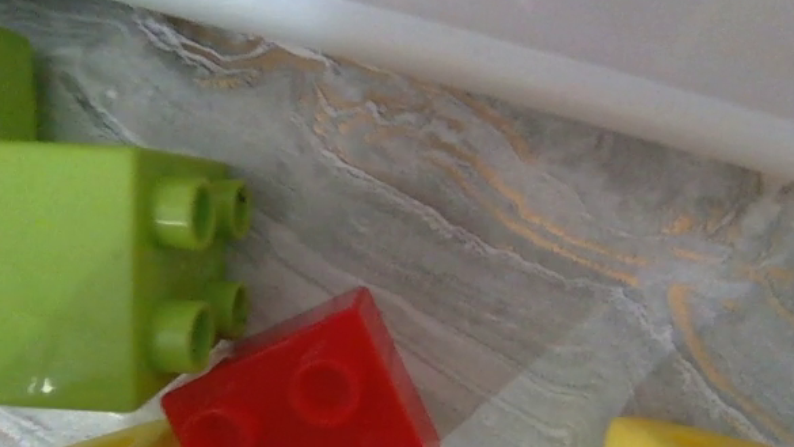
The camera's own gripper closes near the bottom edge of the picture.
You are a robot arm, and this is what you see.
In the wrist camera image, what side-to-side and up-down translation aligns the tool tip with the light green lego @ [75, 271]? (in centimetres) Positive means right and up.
[-3.8, 4.3]

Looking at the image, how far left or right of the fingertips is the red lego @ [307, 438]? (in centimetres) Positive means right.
-1.3

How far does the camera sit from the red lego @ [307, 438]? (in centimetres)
7.2

